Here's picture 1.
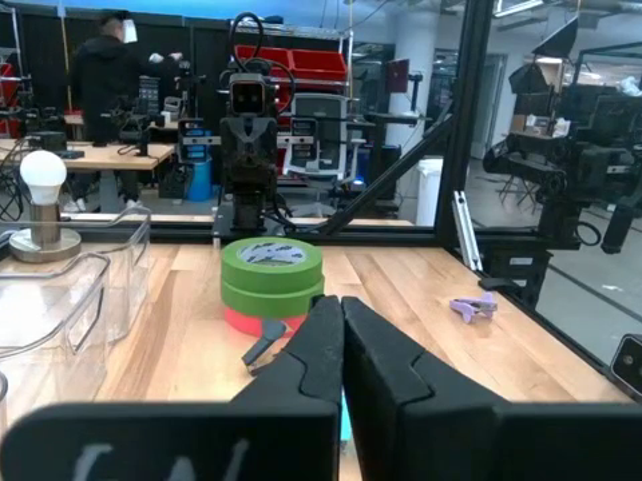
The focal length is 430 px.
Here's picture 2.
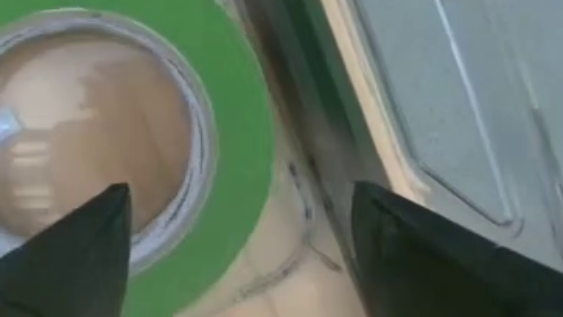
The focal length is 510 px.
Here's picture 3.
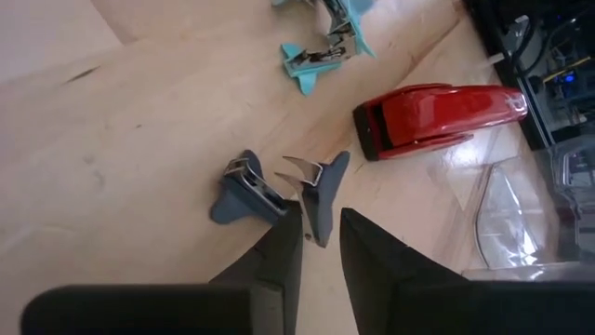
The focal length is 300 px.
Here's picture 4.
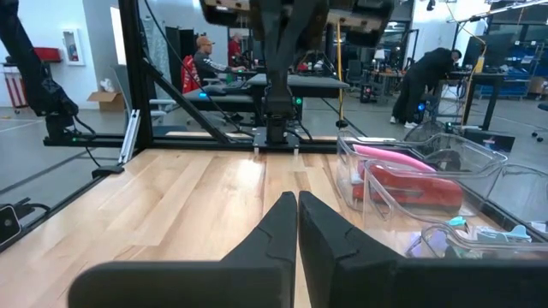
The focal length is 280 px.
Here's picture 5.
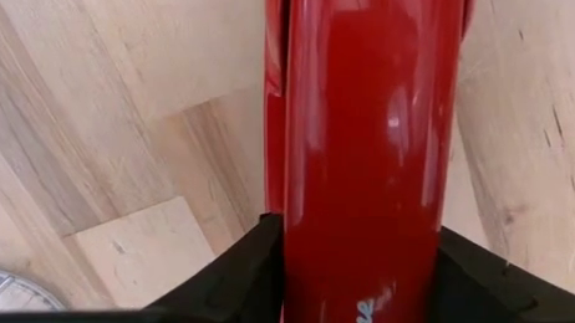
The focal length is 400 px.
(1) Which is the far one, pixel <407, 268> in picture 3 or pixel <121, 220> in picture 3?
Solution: pixel <121, 220> in picture 3
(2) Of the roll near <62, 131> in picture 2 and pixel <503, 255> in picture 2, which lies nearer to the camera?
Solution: pixel <503, 255> in picture 2
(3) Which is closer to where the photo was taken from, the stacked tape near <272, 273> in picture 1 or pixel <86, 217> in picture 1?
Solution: the stacked tape near <272, 273> in picture 1
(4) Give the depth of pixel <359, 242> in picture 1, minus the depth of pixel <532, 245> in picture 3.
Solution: 40.3 cm
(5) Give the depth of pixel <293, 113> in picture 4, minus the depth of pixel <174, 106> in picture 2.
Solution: 54.7 cm
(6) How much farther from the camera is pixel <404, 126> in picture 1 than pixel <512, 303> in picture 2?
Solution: 349.1 cm
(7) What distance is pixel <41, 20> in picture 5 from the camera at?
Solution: 11.7 cm
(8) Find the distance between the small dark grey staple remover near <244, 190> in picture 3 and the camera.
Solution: 12.6 cm
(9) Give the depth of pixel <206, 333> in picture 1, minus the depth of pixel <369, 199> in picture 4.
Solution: 6.8 cm
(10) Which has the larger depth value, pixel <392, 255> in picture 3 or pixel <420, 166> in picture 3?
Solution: pixel <420, 166> in picture 3
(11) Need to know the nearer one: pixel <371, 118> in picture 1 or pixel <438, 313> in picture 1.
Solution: pixel <438, 313> in picture 1
